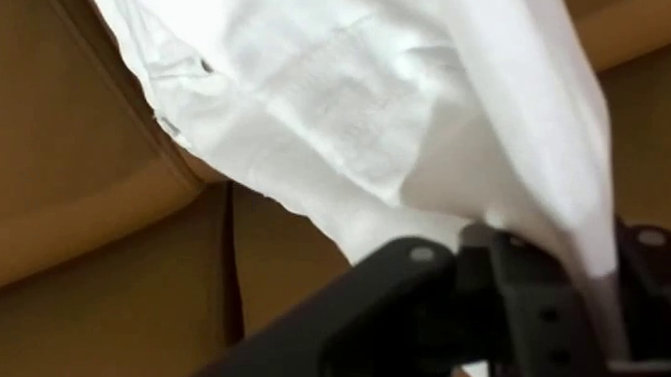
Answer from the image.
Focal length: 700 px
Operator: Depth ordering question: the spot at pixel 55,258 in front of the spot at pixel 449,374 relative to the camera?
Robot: no
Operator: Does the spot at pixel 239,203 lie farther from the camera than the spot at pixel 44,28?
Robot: yes
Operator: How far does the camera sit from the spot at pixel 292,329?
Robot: about 105 mm
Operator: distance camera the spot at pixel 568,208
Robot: about 118 mm
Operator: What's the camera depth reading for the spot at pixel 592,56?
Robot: about 556 mm
